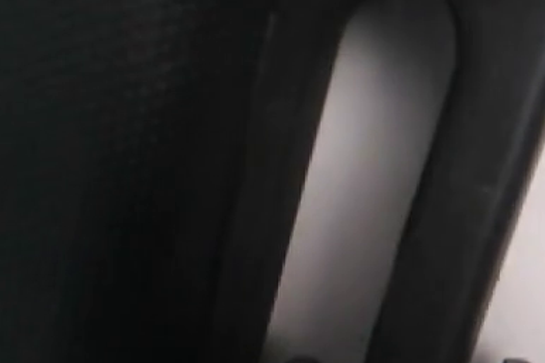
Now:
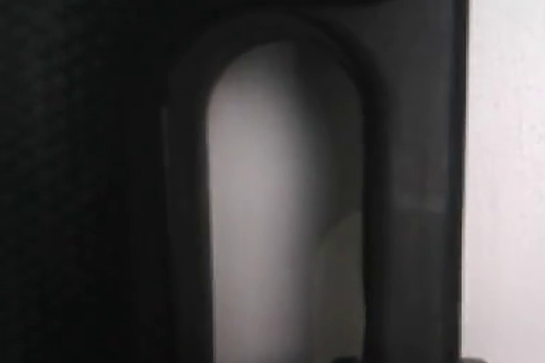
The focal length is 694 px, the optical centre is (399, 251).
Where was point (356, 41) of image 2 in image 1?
moved
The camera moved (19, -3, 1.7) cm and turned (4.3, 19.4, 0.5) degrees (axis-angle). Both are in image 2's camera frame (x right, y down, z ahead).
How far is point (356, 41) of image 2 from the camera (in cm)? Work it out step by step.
Match in image 1: it moved, so can't triangulate
Estimated depth ≈ 8.8 cm
